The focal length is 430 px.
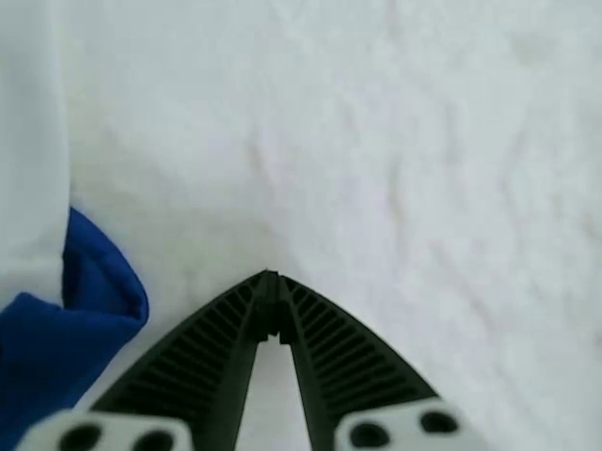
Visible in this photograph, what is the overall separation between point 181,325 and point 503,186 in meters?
0.091

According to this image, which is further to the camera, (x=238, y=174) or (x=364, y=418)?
(x=238, y=174)

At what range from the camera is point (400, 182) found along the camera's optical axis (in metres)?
0.119

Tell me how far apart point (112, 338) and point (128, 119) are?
0.059 m

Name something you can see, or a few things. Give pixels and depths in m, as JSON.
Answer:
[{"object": "blue shirt", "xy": [50, 348], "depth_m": 0.109}]

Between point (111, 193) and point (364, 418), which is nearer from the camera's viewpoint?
point (364, 418)

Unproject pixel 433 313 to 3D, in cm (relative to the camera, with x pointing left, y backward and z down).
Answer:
(-3.8, -12.4, 2.5)

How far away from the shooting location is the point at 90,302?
115 millimetres

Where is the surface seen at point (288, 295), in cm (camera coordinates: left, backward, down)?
(0.3, -11.1, 1.8)

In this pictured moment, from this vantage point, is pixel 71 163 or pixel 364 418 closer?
pixel 364 418

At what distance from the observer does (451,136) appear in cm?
11.7

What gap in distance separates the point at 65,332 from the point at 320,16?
0.104m

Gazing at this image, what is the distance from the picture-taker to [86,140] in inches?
4.69

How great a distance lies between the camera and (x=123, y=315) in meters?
0.117

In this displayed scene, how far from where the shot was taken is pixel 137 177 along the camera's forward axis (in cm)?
12.0

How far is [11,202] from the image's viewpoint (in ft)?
0.356

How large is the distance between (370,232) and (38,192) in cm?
8.7

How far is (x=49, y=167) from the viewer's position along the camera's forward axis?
11.3 centimetres
